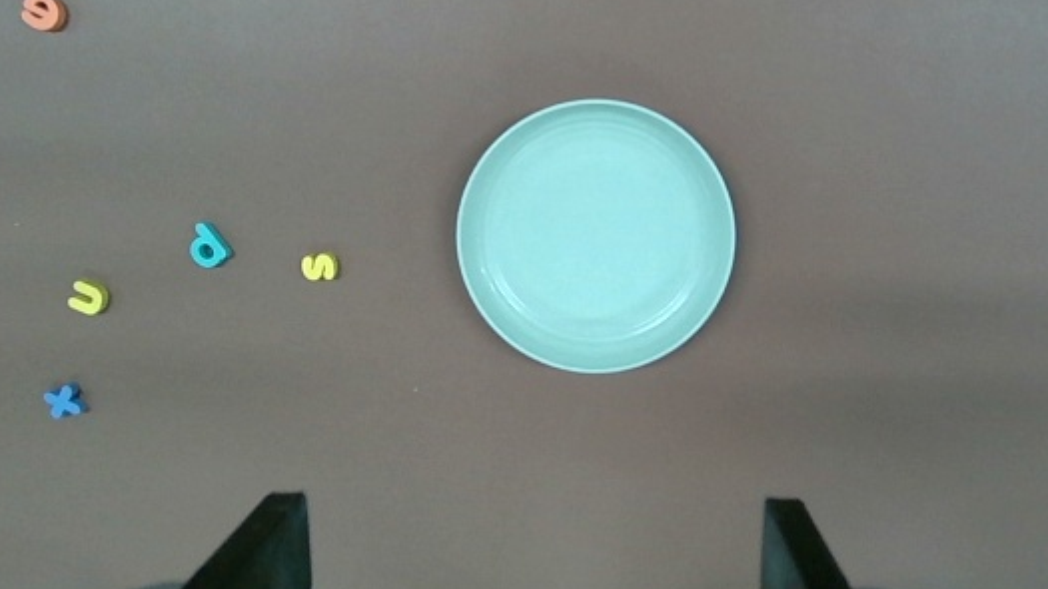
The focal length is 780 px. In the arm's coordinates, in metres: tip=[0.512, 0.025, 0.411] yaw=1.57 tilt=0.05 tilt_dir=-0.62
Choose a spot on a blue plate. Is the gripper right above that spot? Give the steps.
Blue plate: at (595, 222)
Spot straight below the gripper: (590, 227)
Offset right in the image ≈ 0.004 m
Offset up in the image ≈ 0.004 m
Image right, in the arm's axes = (cos(yaw), sin(yaw)) = (cos(1.57), sin(1.57)) = (0.001, 1.000)
Image up, in the arm's axes = (-sin(yaw), cos(yaw)) = (-1.000, 0.001)
Move = offset right × image right + offset up × image up = 0.004 × (0.001, 1.000) + 0.004 × (-1.000, 0.001) = (-0.004, 0.004) m
Goal = tip + move = (0.512, 0.025) + (-0.004, 0.004) = (0.508, 0.029) m
Distance to move = √((-0.004)² + 0.004²) = 0.006 m
Lined up (within 0.02 m)? 0.006 < 0.02, so yes
